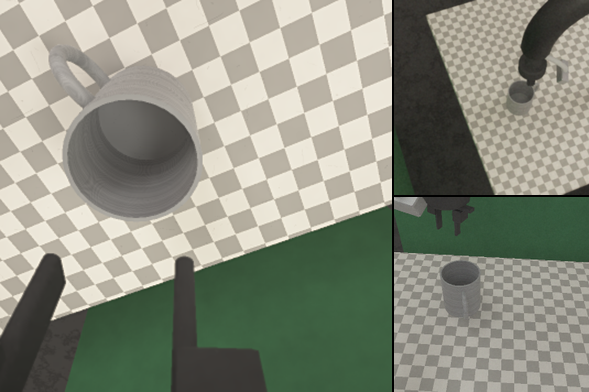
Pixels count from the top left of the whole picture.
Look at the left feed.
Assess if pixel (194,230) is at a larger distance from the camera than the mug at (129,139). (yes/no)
Yes
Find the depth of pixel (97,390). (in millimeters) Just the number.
668
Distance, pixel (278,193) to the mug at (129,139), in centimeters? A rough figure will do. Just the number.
15
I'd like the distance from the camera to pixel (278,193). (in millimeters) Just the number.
314
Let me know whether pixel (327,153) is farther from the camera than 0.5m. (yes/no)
No
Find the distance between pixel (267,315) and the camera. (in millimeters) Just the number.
656
